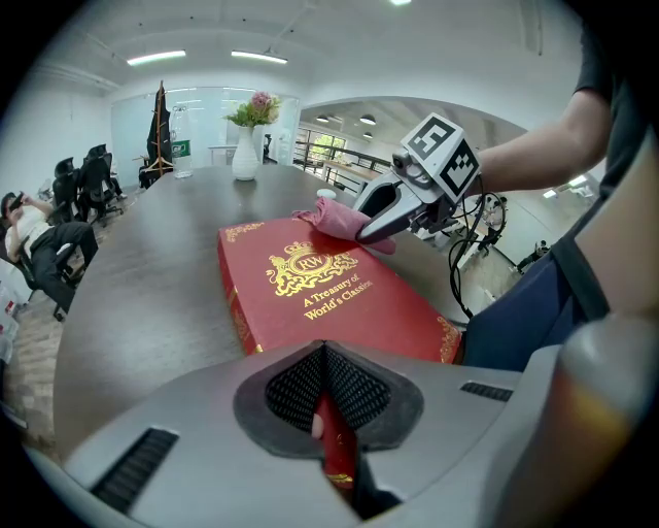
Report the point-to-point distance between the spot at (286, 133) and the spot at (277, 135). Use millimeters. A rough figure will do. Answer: 305 mm
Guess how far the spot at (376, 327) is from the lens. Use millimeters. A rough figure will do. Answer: 126 mm
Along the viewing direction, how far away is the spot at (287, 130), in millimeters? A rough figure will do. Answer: 3785 mm
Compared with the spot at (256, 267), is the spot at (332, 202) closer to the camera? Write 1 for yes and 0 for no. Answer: 0
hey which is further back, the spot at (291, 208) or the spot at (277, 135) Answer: The spot at (277, 135)
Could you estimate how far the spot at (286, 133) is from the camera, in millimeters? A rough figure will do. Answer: 3847 mm
